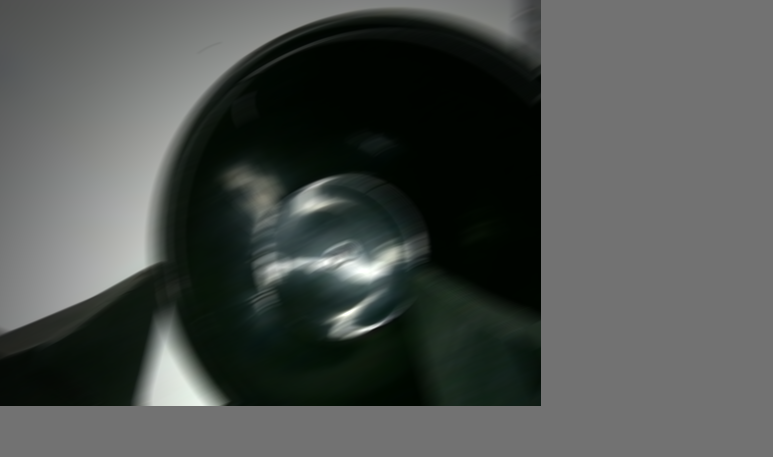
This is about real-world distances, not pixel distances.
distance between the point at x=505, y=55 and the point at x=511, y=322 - 6.9 inches.
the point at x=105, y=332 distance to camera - 4.0 inches.
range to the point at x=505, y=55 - 8.1 inches.
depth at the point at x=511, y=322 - 3.4 inches.
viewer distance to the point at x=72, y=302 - 18.6 inches.
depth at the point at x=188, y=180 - 8.7 inches.
